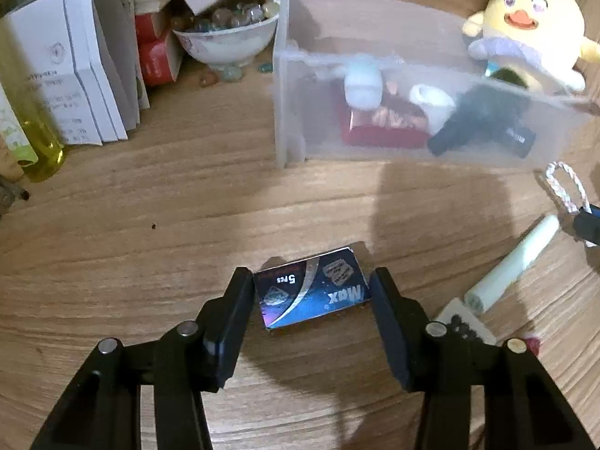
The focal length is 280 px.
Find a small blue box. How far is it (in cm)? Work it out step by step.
Location: (311, 294)
Endpoints: (258, 303), (362, 272)
Size in the image = sqrt((362 - 258)^2 + (303 - 272)^2) = 109 px
Actual size ≈ 4.8 cm
Distance from the camera = focal length * actual size / size in the image = 280 * 4.8 / 109 = 12.3 cm
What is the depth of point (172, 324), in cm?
11.6
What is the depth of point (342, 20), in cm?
23.5
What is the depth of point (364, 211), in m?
0.163
